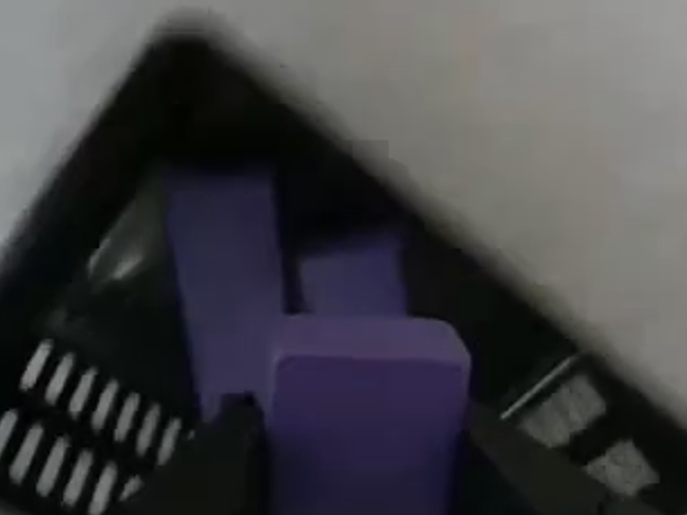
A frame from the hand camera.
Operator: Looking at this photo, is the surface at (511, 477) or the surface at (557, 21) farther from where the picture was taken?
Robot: surface at (557, 21)
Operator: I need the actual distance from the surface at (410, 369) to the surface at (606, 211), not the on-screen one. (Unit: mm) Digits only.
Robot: 130
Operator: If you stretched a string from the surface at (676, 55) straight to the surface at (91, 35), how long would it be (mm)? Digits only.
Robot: 139
